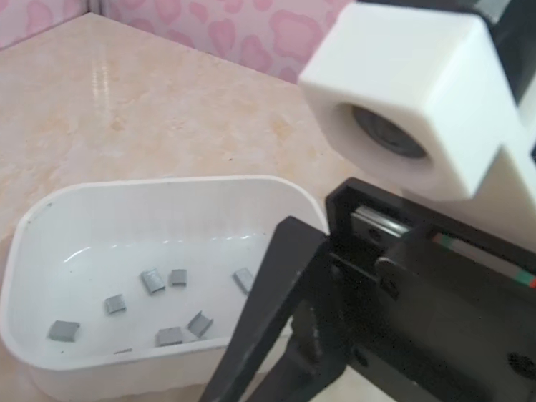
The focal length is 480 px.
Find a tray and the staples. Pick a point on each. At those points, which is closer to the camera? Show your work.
Tray: at (117, 380), depth ~ 31.7 cm
Staples: at (152, 280), depth ~ 41.7 cm
Comparison: 31.7 < 41.7
Answer: tray
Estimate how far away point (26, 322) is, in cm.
34.4
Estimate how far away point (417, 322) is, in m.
0.148
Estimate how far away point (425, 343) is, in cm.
15.3
